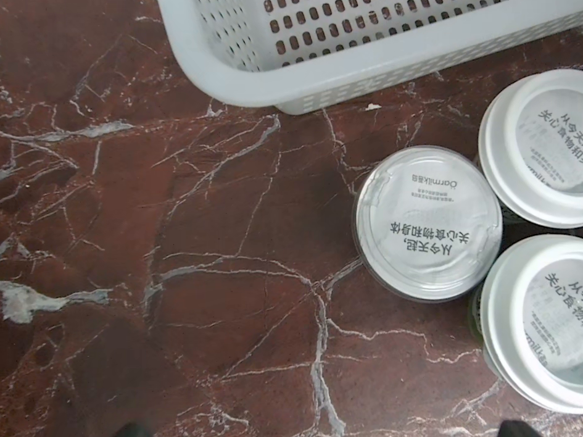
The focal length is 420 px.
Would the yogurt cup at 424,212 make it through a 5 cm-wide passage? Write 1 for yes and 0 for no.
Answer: 0
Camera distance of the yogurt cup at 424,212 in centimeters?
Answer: It's 20.8 cm away.
